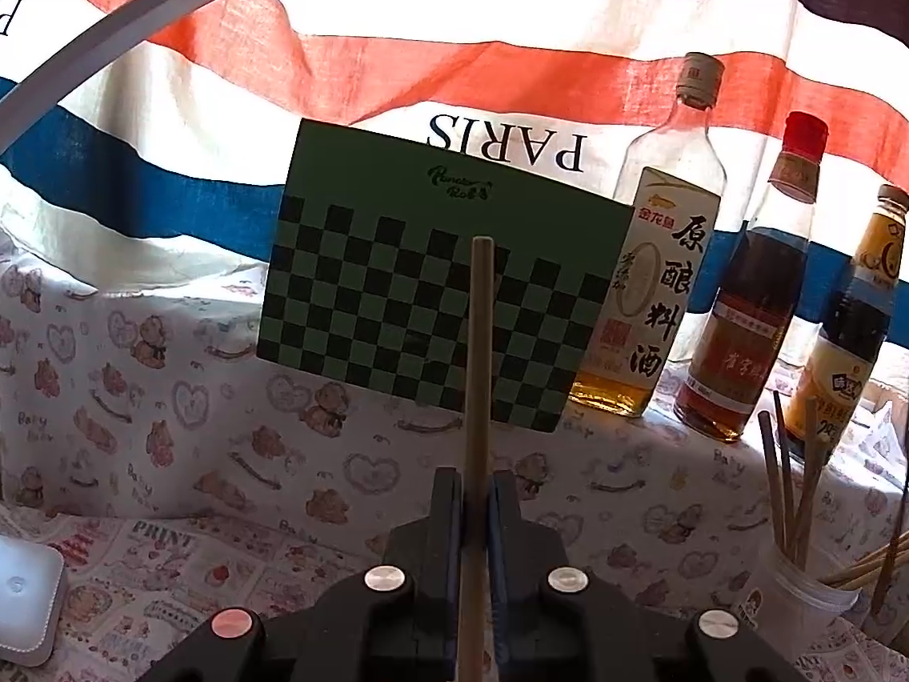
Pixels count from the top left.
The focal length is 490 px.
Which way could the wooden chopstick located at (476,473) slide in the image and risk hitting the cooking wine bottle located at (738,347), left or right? Right.
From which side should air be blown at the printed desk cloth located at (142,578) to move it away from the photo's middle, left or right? Right.
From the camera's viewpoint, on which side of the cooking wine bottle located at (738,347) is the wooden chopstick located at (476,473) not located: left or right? Right.
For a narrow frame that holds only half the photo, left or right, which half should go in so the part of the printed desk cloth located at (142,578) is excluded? Right.
